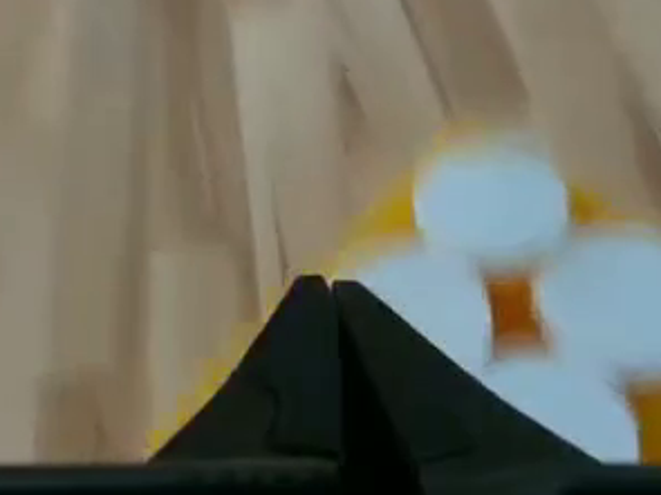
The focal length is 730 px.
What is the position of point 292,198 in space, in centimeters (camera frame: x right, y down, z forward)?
(-1.6, -2.1, 29.8)

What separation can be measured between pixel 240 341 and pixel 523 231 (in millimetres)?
113

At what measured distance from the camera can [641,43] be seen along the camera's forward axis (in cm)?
32.6

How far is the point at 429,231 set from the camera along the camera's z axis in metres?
0.208

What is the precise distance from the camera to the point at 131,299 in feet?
0.918

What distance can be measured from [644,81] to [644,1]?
50mm

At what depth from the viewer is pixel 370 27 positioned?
34.2 centimetres

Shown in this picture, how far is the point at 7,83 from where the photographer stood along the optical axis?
341mm

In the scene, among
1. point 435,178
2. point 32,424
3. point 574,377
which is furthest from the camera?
point 32,424

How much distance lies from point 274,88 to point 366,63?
44 millimetres

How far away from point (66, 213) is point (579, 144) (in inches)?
8.49

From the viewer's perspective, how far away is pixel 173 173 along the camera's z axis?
12.15 inches

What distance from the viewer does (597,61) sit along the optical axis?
32.3 centimetres

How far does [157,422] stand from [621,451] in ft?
0.496

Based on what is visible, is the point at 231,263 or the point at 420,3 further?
the point at 420,3

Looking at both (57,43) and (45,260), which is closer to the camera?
(45,260)

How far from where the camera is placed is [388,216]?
0.761 ft

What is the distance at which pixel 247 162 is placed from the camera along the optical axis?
30.9 cm

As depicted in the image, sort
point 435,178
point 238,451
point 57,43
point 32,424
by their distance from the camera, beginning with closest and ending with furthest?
point 238,451, point 435,178, point 32,424, point 57,43

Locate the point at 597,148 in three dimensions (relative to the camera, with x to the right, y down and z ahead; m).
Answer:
(0.107, -0.040, 0.301)

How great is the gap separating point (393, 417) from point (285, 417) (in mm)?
10

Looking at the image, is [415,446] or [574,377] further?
[574,377]

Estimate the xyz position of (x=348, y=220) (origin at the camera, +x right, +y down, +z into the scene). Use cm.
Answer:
(0.7, -1.1, 29.2)
